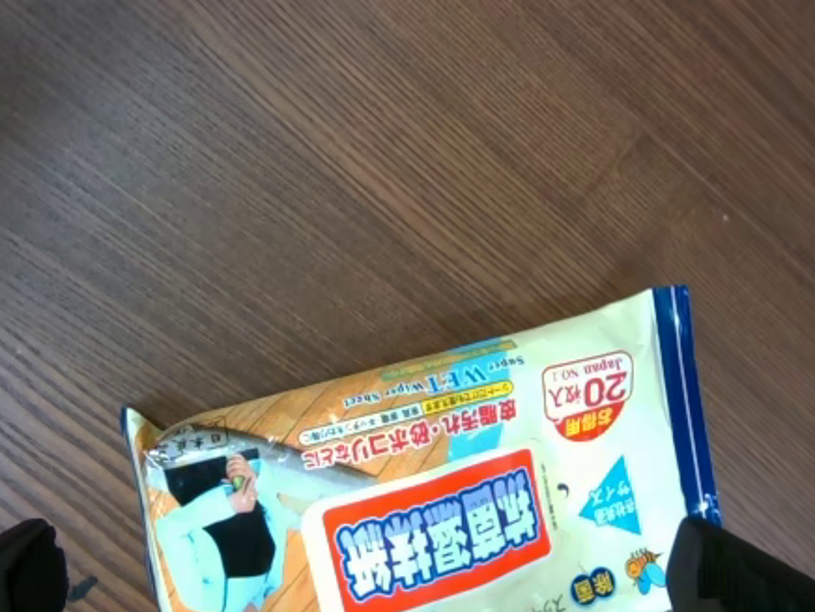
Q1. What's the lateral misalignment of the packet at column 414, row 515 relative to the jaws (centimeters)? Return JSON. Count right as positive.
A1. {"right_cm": 1.7}

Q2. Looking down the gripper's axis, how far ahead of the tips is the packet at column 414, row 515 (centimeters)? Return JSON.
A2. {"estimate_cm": 9.4}

